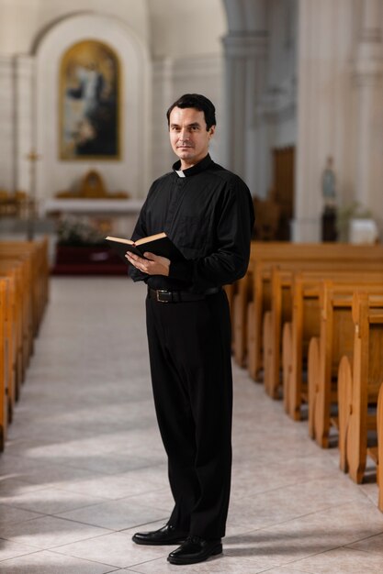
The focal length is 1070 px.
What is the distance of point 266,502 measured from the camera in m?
5.37

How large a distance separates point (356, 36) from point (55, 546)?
15392 millimetres

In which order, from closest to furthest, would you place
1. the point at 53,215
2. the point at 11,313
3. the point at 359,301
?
the point at 359,301
the point at 11,313
the point at 53,215

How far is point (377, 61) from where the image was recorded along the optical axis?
17984mm

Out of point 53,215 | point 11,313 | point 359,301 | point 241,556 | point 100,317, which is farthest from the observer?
point 53,215

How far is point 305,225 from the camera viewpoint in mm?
19297

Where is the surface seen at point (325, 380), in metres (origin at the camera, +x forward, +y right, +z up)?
(6.61, 0.83, -0.57)

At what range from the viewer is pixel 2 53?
28.8 m

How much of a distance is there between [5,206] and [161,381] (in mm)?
23326

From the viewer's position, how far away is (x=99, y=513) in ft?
16.9

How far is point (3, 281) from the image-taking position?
21.6ft

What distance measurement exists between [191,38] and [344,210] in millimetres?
12158

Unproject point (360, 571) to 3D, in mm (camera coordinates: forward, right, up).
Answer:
(4355, 686, -1157)

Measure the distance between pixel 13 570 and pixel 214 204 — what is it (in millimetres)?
1680

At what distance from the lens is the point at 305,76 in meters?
19.0

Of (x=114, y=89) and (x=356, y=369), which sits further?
(x=114, y=89)

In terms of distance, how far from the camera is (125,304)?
14883 millimetres

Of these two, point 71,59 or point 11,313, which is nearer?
point 11,313

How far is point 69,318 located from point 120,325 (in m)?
0.91

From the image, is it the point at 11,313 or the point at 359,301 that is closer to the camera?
the point at 359,301

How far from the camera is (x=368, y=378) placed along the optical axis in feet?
19.3

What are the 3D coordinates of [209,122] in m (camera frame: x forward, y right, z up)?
(4.34, 0.07, 0.67)

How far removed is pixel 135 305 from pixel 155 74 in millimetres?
15421
